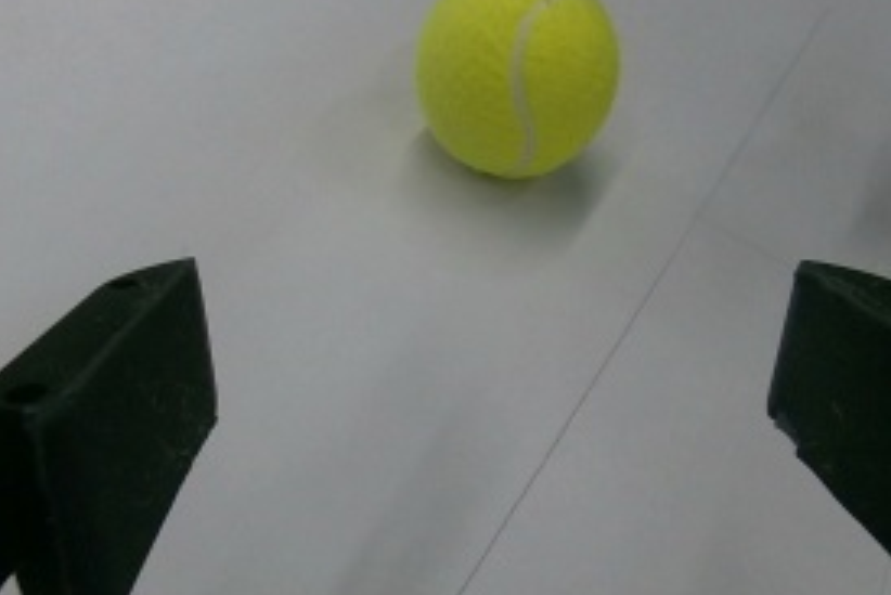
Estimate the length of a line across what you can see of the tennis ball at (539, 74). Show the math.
True size ~ 6.1 cm
Endpoints: (417, 74), (616, 74)
Apparent size = 616 - 417 = 199 px
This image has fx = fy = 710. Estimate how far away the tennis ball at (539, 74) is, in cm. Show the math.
Distance = focal length * true size / apparent size = 710 * 6.1 / 199 = 21.8 cm
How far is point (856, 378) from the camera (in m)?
0.084
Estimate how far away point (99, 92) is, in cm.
24.8
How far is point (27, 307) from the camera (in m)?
0.196
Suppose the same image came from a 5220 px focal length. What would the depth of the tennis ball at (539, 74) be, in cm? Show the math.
Distance = focal length * true size / apparent size = 5220 * 6.1 / 199 = 160.0 cm
